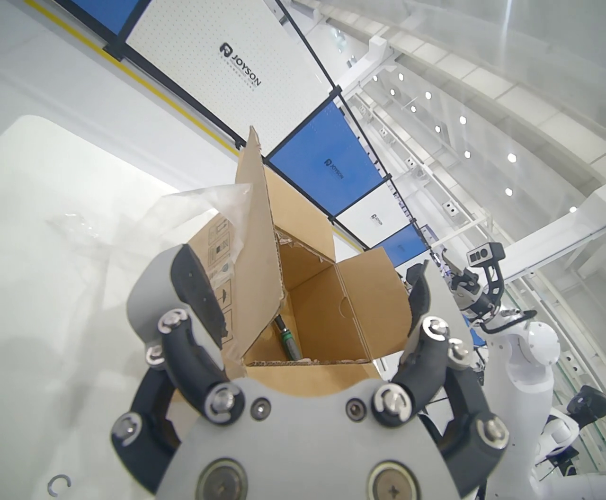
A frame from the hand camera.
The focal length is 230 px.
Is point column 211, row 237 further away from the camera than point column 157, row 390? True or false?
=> True.
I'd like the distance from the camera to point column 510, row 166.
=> Approx. 454.5 cm.
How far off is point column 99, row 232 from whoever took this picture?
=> Approx. 31.5 cm.
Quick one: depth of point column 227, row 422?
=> Approx. 5.4 cm.
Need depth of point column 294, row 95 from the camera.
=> Approx. 210.9 cm.
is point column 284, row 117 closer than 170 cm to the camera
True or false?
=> False.
